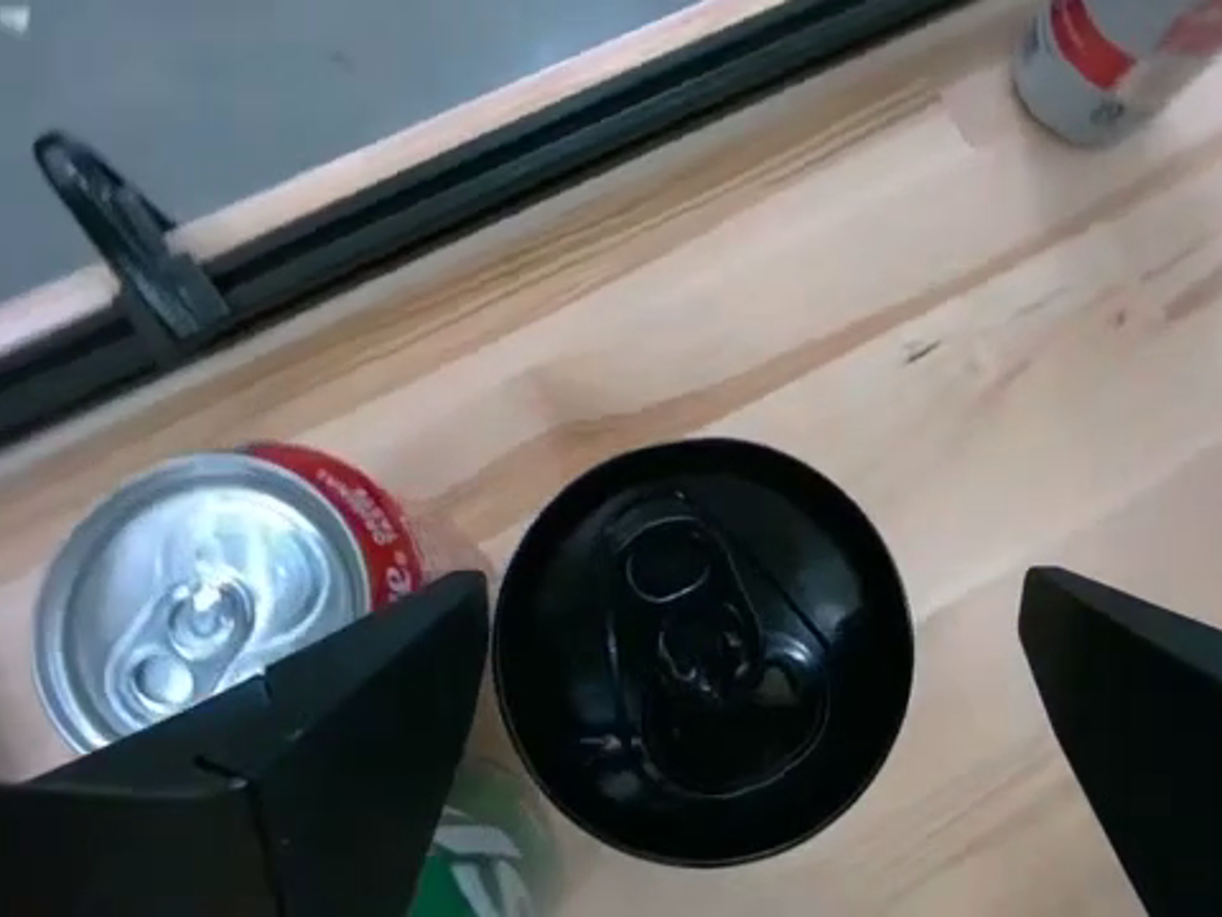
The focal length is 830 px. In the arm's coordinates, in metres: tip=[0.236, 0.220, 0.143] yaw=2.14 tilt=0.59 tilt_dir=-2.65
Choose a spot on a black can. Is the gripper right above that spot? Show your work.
Black can: at (703, 635)
Spot straight below the gripper: (757, 612)
Error right in the image ≈ -0.007 m
Error up in the image ≈ -0.002 m
Image right, in the arm's axes = (cos(yaw), sin(yaw)) = (cos(2.14), sin(2.14)) = (-0.539, 0.842)
Image up, in the arm's axes = (-sin(yaw), cos(yaw)) = (-0.842, -0.539)
Move = error right × image right + error up × image up = -0.007 × (-0.539, 0.842) + (-0.002) × (-0.842, -0.539) = (0.005, -0.005) m
Target = tip + move = (0.236, 0.220) + (0.005, -0.005) = (0.241, 0.215) m
Distance to move = √(0.005² + (-0.005)²) = 0.007 m
Lined up (within 0.02 m)? 0.007 < 0.02, so yes
